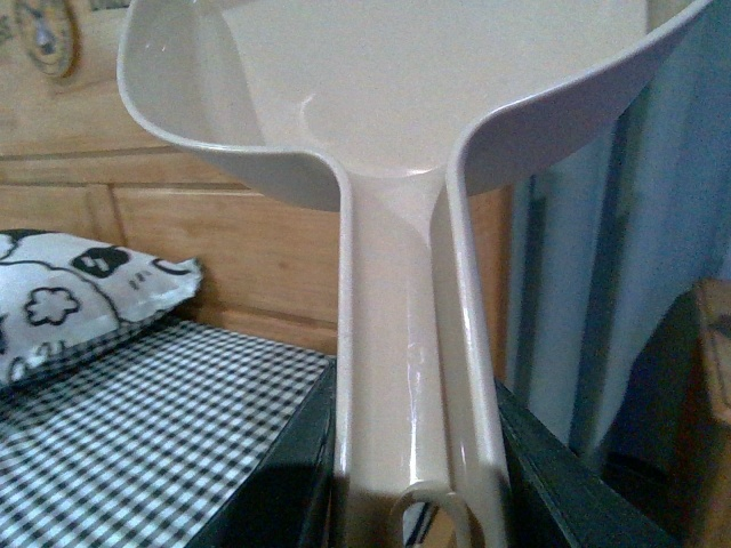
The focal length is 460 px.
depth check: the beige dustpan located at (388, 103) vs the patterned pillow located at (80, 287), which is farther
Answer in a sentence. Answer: The patterned pillow is farther.
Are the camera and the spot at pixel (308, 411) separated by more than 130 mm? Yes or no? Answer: no
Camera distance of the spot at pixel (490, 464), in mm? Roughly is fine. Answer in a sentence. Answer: I'd estimate 71 mm.
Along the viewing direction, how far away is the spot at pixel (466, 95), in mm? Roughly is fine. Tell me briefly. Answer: Estimated at 184 mm.
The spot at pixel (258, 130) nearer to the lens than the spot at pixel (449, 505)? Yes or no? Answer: no
